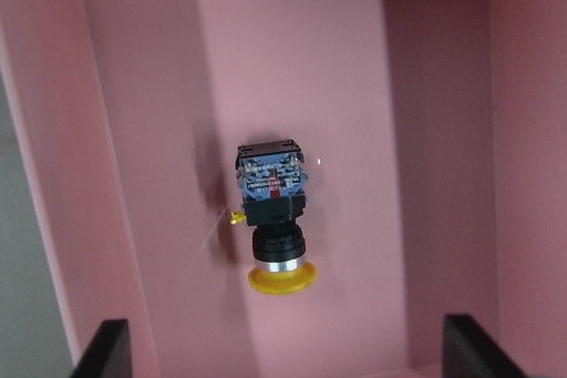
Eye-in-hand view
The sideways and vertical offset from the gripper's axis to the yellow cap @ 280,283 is 1 cm right and 3 cm down.
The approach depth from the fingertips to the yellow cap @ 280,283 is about 11 cm.
